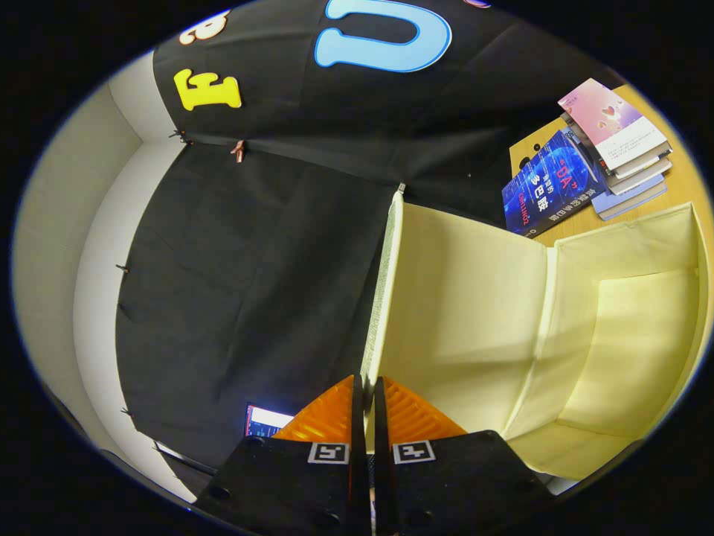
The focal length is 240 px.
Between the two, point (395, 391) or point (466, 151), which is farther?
point (466, 151)

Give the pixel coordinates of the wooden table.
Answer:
[687, 187]

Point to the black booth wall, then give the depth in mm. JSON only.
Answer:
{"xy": [259, 246], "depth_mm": 864}

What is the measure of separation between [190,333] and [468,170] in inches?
50.96

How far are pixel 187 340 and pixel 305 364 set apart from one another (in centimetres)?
49.4

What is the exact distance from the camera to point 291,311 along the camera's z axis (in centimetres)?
80.5

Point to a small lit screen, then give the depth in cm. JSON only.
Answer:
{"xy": [263, 419], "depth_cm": 60.8}

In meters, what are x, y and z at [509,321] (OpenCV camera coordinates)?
(0.133, 0.052, 0.179)

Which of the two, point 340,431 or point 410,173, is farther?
point 410,173

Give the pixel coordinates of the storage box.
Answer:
(631, 335)

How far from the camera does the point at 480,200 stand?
0.88m

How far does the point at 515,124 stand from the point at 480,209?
1.544 ft

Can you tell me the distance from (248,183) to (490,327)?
106.1 cm

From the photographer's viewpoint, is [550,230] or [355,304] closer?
[550,230]

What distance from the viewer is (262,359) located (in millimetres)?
758

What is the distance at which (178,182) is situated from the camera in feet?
3.02

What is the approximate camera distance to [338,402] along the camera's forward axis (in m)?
0.10

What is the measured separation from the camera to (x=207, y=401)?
0.69m

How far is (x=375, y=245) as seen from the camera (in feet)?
2.87

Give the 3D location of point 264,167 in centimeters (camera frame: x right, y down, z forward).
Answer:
(-41.6, -51.6, 94.9)

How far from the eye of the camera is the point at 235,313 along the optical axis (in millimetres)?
794
